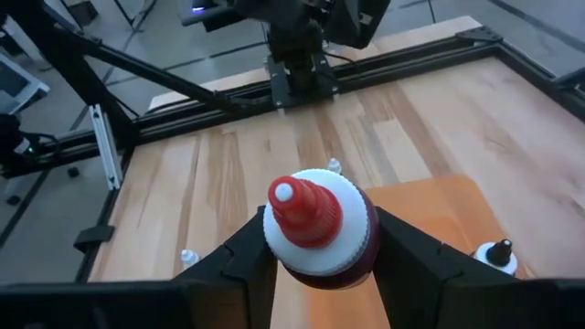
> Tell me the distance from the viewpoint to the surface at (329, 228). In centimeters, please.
about 7.9 cm
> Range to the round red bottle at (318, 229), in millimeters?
about 77 mm
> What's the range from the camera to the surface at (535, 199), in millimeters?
about 351 mm
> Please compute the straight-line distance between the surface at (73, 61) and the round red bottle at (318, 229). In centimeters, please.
about 55.0 cm
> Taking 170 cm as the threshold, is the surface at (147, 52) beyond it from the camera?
yes
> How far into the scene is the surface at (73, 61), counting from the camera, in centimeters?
about 46.0 cm
